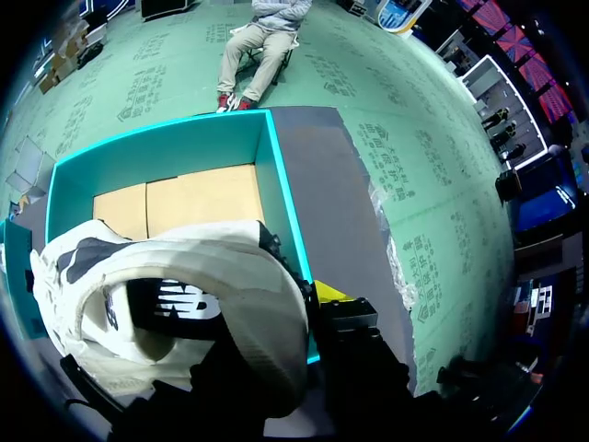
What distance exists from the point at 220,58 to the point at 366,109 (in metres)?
1.585

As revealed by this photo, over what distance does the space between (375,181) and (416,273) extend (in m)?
0.844

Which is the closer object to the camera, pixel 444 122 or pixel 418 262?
pixel 418 262

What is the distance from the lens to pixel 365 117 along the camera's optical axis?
1.654 metres

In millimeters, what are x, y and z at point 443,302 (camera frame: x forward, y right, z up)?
(1390, 1434, -897)

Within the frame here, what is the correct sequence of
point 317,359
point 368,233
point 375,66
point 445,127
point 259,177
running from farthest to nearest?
point 445,127 > point 375,66 > point 368,233 > point 259,177 > point 317,359

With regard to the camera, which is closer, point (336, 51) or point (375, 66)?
point (336, 51)

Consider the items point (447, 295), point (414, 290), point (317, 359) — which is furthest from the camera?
point (447, 295)

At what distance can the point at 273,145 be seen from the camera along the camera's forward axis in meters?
0.213

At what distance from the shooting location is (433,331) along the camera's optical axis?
127.3 centimetres

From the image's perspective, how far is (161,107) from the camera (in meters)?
1.090

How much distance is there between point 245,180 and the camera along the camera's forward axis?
33.0cm

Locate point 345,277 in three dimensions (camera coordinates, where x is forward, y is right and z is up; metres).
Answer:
(0.348, 0.088, -0.124)

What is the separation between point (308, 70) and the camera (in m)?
1.637

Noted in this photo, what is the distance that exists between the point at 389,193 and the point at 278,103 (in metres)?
1.159

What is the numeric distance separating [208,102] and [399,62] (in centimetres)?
376.7

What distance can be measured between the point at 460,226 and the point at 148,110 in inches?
132.63

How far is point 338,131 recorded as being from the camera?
441 mm

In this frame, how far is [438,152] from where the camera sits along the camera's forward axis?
1966 millimetres

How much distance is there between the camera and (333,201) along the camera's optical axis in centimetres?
38.2

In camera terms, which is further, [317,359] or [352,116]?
[352,116]

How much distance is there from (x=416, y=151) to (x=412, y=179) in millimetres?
426

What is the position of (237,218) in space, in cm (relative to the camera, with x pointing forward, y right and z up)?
(31.0, -10.0, -1.0)
